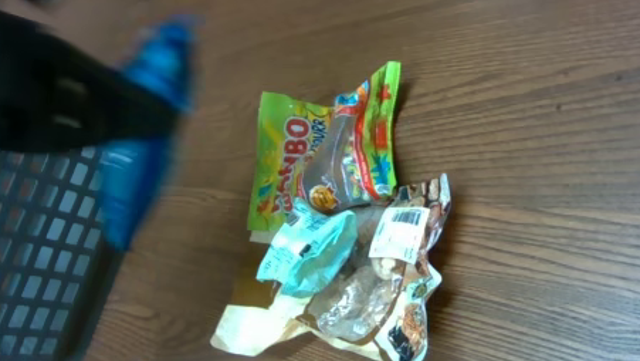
Question: How wide is the white barcode label at (402, 226) where the fingers would close on it in centimeters? Answer in a sentence.
Answer: Side to side, the width of the white barcode label at (402, 226) is about 3.7 centimetres.

Question: Which one is deeper in the image, the teal packet at (312, 243) or the grey lattice plastic basket? Answer in a sentence.
Answer: Of the grey lattice plastic basket and the teal packet at (312, 243), the one farther from the camera is the grey lattice plastic basket.

